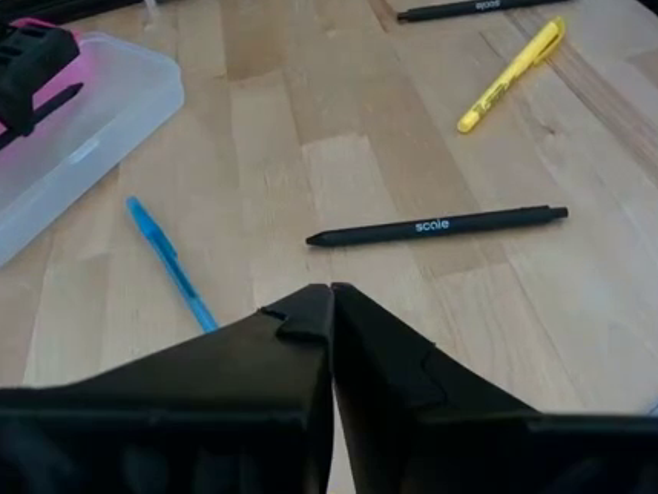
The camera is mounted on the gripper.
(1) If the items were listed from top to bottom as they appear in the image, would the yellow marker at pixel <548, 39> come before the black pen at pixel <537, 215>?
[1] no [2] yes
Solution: 2
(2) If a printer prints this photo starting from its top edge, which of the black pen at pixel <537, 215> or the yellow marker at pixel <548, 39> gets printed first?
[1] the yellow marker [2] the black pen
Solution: 1
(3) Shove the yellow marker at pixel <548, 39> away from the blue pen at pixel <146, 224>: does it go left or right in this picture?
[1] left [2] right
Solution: 2
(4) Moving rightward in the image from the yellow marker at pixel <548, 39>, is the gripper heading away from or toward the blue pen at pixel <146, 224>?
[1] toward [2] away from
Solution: 2
